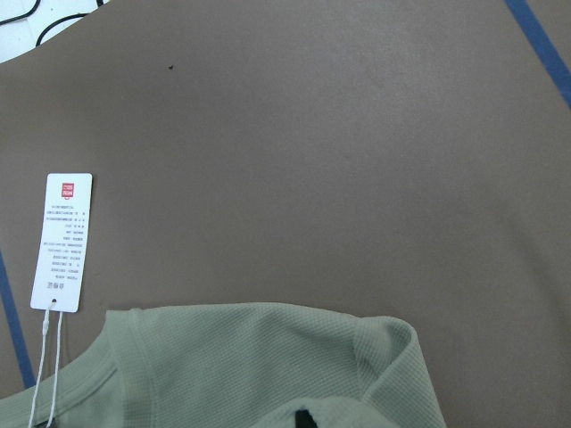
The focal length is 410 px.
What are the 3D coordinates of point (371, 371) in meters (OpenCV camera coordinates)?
(0.049, 0.092, 0.240)

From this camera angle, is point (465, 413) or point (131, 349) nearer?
point (465, 413)

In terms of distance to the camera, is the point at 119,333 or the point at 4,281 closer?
the point at 119,333

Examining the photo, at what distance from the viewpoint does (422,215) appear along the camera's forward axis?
24.6 centimetres

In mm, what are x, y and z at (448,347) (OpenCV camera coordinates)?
(91, 76, 233)

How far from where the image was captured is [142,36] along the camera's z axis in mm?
311

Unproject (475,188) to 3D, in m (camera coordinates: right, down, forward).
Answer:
(0.111, -0.014, 0.241)

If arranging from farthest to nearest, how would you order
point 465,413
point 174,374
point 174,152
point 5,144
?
point 5,144, point 174,152, point 174,374, point 465,413

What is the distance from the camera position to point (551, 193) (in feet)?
0.76

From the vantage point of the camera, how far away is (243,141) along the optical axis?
28.1 cm

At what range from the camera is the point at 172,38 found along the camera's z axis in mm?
305

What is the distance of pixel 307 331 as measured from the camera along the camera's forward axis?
0.822ft

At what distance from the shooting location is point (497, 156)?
0.789 feet

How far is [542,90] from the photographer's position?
23.9 centimetres

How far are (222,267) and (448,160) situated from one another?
157 mm

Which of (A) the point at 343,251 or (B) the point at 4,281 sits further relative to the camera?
(B) the point at 4,281

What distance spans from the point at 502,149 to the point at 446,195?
1.63 inches

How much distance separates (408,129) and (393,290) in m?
0.10

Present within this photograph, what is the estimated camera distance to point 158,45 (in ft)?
1.01

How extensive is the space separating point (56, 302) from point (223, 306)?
12.9 centimetres

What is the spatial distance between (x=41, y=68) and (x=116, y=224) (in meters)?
0.15

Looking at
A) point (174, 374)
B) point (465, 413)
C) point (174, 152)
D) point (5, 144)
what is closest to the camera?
point (465, 413)

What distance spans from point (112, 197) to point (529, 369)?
0.935 feet
